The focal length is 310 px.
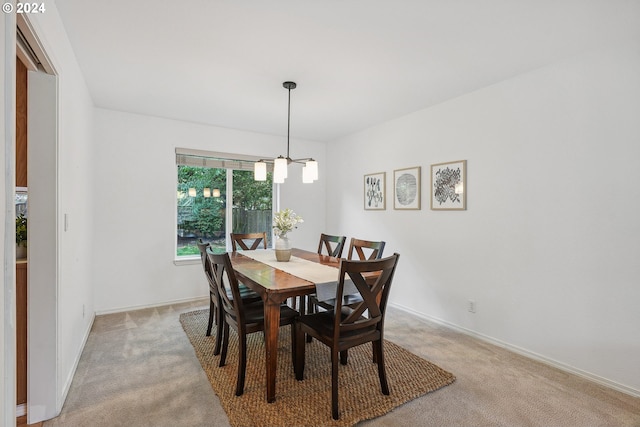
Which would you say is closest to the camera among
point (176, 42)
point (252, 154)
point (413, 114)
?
point (176, 42)

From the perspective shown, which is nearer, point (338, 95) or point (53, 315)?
point (53, 315)

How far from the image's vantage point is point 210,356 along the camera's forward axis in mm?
2561

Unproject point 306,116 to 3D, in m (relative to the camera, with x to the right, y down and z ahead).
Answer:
(-0.17, -1.21, 3.91)

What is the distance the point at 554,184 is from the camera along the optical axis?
252cm

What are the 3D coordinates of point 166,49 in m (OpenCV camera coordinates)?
(-1.13, -1.21, 2.32)

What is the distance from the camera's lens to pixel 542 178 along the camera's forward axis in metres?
2.59

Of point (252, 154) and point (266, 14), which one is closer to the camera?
point (266, 14)

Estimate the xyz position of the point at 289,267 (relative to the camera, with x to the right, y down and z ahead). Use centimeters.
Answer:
(-25, 44, 258)

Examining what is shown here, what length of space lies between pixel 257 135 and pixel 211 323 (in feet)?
9.06

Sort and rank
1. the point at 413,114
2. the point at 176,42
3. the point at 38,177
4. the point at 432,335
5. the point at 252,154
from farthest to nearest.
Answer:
the point at 252,154, the point at 413,114, the point at 432,335, the point at 176,42, the point at 38,177

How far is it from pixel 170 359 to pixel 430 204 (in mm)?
2940

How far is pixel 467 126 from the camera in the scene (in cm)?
315

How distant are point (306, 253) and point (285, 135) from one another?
2217 mm

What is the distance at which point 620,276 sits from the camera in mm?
2188

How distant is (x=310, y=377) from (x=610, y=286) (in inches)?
87.8

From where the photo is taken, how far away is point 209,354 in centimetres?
260

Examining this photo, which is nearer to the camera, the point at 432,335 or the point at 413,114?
the point at 432,335

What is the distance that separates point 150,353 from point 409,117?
142 inches

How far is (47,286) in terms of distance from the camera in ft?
5.99

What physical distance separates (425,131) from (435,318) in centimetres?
210

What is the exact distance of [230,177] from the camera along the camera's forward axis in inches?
176

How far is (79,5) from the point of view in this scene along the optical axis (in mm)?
1847
